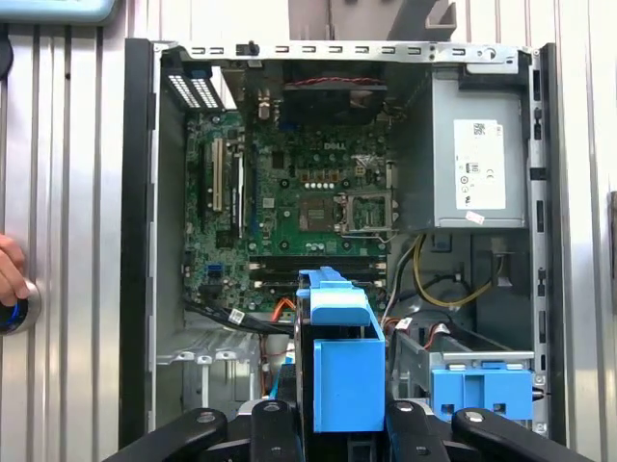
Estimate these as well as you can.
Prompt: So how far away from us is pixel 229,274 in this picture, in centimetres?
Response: 46 centimetres

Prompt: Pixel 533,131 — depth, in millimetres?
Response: 320 millimetres

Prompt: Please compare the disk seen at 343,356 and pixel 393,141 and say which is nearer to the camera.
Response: the disk seen at 343,356

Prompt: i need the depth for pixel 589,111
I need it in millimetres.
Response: 497 millimetres

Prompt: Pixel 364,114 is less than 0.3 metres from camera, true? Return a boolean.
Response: false

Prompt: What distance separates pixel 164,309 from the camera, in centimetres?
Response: 39 centimetres

